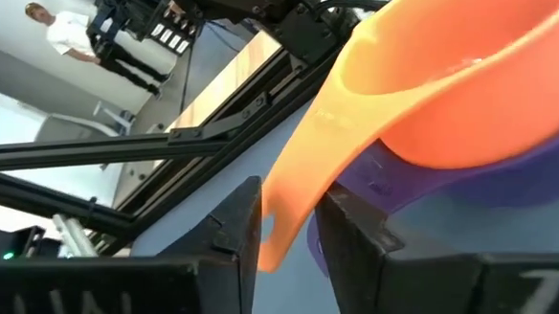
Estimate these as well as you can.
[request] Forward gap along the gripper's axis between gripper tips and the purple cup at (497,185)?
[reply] 2.6 cm
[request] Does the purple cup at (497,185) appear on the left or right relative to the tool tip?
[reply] Right
